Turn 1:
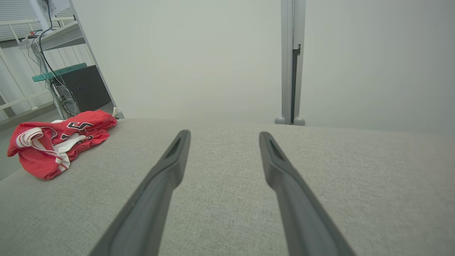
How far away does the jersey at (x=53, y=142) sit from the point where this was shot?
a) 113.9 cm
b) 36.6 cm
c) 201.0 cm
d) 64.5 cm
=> b)
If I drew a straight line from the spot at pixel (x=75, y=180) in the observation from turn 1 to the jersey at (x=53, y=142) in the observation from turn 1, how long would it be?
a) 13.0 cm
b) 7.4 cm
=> a)
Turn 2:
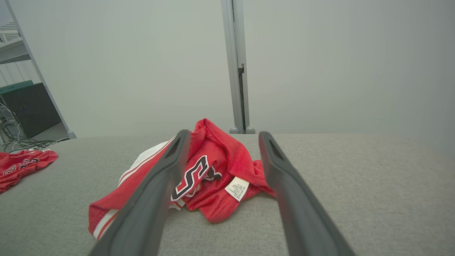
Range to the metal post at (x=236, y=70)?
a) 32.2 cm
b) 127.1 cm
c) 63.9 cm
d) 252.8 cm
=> c)
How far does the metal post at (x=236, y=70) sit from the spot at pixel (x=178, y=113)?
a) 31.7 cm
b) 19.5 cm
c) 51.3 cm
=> a)
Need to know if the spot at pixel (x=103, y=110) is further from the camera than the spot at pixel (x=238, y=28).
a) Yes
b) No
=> a)
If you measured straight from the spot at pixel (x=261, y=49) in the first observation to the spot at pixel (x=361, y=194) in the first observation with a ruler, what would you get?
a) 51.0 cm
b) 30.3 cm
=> a)
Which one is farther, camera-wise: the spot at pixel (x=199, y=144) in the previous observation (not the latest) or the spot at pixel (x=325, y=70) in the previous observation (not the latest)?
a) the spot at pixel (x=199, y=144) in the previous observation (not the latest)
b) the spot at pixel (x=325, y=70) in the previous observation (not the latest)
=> b)
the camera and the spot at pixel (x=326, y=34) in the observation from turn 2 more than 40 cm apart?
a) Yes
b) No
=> a)
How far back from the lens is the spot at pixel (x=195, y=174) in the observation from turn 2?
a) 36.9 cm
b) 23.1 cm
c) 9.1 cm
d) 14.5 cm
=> b)
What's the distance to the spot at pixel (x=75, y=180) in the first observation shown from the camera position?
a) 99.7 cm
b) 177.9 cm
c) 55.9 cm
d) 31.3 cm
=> d)
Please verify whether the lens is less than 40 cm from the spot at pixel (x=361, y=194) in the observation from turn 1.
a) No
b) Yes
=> b)
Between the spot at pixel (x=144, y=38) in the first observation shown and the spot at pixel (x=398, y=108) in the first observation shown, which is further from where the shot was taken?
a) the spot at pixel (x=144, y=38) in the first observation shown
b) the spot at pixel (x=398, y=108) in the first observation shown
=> a)
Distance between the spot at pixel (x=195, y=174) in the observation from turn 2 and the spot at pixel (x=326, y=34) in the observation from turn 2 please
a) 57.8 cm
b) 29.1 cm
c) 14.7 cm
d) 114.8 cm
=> a)
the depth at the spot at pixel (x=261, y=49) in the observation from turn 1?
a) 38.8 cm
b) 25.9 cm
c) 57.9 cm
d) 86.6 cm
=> c)
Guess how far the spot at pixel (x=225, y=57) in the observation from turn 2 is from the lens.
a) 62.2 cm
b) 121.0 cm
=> a)
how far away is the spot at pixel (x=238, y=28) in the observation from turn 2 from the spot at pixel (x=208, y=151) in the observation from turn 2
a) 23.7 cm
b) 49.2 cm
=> b)
